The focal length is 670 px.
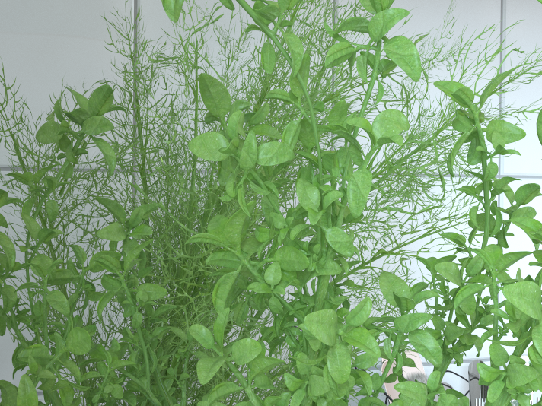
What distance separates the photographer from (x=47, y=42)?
0.54 meters

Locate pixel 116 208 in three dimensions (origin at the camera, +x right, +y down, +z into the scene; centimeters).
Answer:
(-6, 0, 25)

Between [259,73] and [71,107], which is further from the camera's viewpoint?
[71,107]

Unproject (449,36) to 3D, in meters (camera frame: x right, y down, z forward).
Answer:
(0.18, -0.17, 0.68)

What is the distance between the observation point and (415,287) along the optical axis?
0.74 feet

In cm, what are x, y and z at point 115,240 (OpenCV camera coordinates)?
(-5, 1, 23)

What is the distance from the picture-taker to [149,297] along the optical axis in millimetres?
205

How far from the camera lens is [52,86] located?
546 millimetres

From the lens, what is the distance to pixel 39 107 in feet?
1.78

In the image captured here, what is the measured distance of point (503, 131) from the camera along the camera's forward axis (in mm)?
200

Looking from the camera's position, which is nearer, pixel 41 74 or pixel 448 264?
pixel 448 264

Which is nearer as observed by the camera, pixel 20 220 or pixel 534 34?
pixel 20 220

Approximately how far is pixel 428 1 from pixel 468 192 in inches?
20.0

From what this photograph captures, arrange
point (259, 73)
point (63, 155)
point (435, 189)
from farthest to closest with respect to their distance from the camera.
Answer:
1. point (435, 189)
2. point (259, 73)
3. point (63, 155)

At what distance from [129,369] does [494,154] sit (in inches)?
5.1

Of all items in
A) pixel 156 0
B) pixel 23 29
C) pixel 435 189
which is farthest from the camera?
pixel 435 189

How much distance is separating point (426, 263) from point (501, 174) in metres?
0.52

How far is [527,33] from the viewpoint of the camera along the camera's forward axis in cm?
71

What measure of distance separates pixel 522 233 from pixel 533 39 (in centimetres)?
20

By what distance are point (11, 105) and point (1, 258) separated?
1.27 feet

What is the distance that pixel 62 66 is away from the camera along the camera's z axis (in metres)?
0.55

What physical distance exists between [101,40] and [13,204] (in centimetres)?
16

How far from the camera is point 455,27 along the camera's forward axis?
68cm
